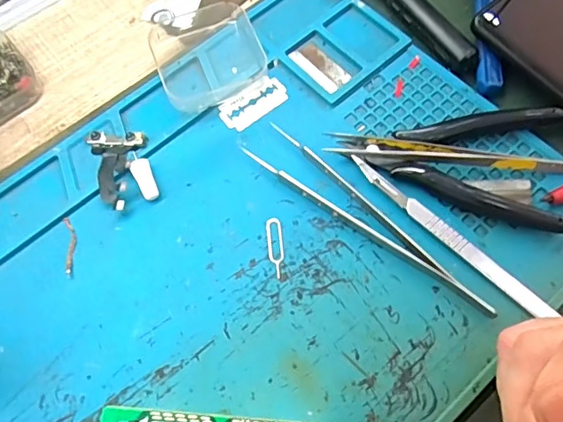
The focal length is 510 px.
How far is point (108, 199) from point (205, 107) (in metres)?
0.078

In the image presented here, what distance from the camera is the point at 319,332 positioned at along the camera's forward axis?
0.829 ft

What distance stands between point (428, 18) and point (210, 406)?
256mm

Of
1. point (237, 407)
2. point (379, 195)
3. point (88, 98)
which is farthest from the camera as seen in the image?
point (88, 98)

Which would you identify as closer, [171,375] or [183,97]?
[171,375]

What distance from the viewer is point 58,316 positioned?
0.259 metres

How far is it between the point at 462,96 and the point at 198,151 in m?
0.159

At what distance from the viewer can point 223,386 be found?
24.4cm

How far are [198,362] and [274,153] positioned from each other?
121mm

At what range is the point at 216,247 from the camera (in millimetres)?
272

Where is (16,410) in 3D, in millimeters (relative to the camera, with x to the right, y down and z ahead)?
(-126, 95, 242)

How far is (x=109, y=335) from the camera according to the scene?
255 millimetres

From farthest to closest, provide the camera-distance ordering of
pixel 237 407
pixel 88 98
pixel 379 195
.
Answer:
pixel 88 98
pixel 379 195
pixel 237 407

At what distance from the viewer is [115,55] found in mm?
332

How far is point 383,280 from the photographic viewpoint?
0.862 ft

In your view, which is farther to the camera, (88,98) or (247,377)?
(88,98)

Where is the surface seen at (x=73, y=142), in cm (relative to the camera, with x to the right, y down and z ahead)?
(-12.1, -4.0, 29.6)

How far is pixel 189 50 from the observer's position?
0.320m

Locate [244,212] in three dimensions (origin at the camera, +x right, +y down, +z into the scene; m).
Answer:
(-0.020, 0.001, 0.280)

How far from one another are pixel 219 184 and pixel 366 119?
94 millimetres

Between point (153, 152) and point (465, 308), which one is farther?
point (153, 152)

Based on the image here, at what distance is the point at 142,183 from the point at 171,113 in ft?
0.156

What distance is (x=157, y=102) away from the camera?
0.998 feet
